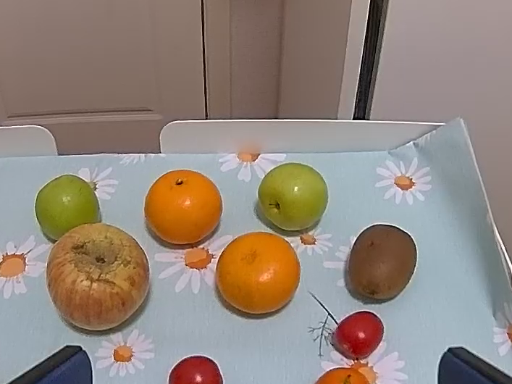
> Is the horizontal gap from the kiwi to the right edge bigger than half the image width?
no
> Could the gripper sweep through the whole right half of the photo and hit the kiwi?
yes
